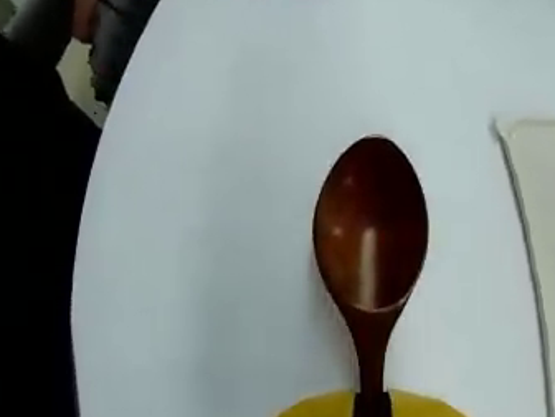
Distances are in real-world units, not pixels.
How far do you reckon the point at [529, 113] is from the point at [554, 234]? No need to be exact.
0.08m
Depth to the point at [529, 28], please. No need to be exact.
0.18m
Can you tell how far the point at [529, 113] is from the camera? No need to be exact.
0.16m
If I'm looking through this camera, how far away is the point at [554, 234]? No need to be exact.
0.14m
Camera-to-point at [166, 254] range? No need to be exact.
0.17m
